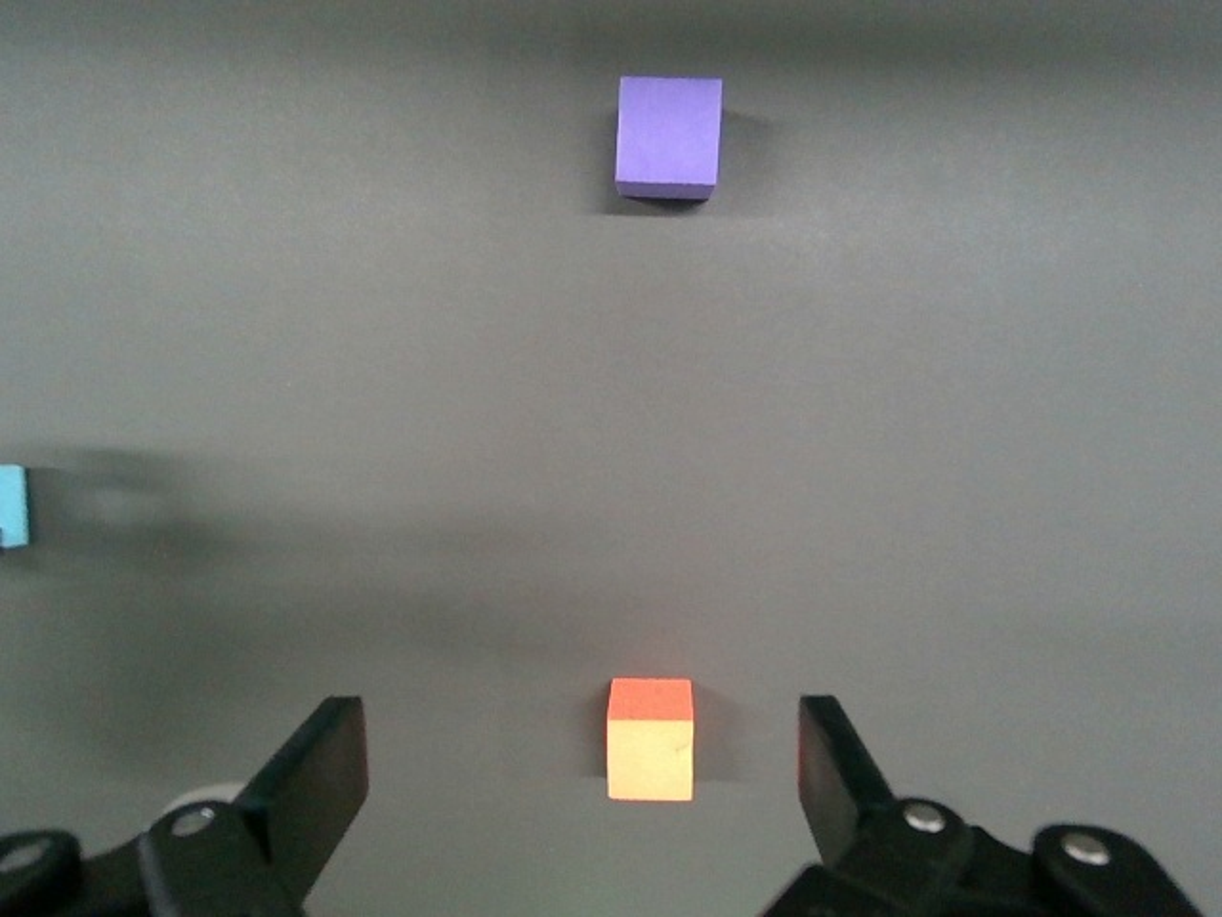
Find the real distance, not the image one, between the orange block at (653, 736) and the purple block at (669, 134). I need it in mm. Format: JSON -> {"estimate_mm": 390}
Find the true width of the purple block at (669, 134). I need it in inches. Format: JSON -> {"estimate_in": 2.5}
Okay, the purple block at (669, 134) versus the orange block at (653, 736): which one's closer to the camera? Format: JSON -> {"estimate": "purple block"}
